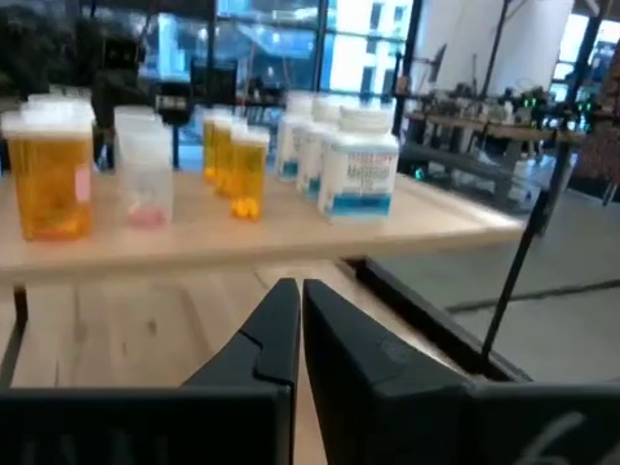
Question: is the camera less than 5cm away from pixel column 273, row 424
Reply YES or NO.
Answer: YES

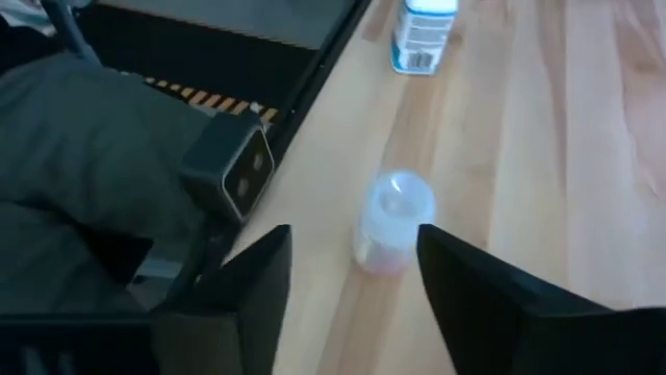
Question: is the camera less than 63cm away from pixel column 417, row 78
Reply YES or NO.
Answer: YES

